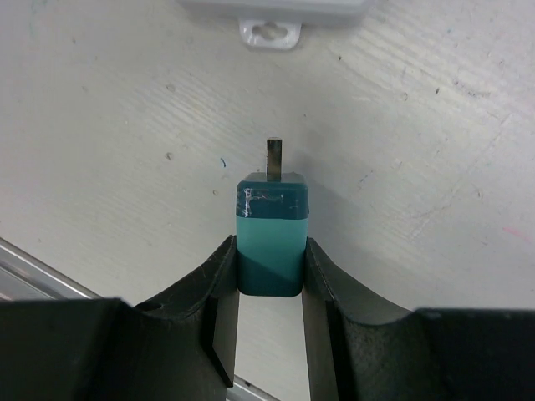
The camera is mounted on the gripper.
Prompt: Quick one: depth of the teal plug?
Response: 12.2 cm

Prompt: Ignore everything else; how wide is the teal plug?
Response: 2.7 cm

Prompt: Tell me the actual length of the teal plug.
Response: 6.2 cm

